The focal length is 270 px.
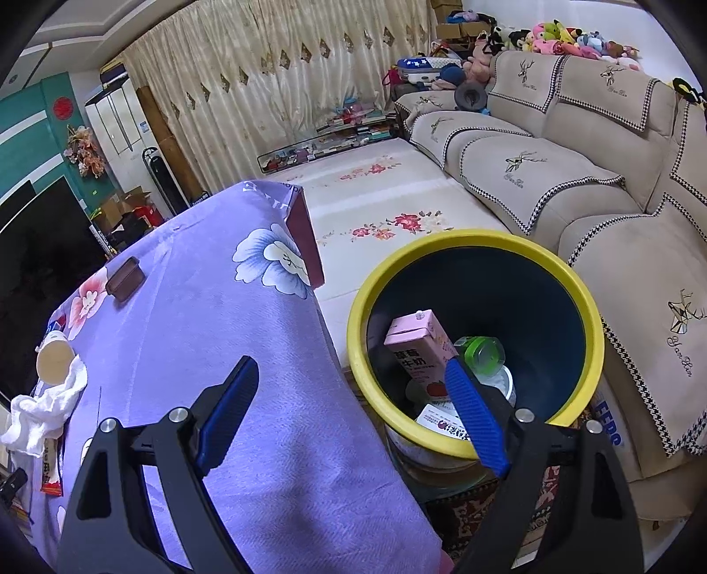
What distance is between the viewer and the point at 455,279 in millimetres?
298

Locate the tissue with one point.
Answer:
(43, 407)

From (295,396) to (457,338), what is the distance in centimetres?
27.1

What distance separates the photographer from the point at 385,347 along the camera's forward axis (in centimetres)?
27.3

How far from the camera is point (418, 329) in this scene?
25.5cm

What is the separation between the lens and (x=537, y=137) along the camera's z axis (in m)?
1.07

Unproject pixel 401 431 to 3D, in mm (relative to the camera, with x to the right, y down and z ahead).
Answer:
(33, 94, 160)

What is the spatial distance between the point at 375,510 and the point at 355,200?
1435 millimetres

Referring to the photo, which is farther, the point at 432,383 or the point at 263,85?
the point at 263,85

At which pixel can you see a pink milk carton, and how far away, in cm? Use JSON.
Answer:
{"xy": [417, 348], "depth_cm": 25.6}

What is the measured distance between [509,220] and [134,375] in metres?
1.10

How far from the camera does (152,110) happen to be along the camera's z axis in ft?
5.56

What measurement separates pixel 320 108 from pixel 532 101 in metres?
1.96

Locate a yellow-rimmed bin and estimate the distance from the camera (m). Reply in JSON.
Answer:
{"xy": [442, 437], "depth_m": 0.148}

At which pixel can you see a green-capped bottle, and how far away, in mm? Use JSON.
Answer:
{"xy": [484, 353], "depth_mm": 324}

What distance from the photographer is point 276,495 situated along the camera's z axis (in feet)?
0.36

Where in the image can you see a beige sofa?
[575, 186]

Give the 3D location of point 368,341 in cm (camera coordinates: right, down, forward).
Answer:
(1.6, 4.6, 23.7)

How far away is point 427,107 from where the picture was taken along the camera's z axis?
1.52 meters

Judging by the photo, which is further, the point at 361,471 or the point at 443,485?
the point at 443,485

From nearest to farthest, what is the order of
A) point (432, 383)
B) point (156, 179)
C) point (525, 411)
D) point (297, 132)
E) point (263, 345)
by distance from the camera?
point (525, 411), point (263, 345), point (432, 383), point (156, 179), point (297, 132)

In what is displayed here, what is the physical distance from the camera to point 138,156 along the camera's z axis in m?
1.68
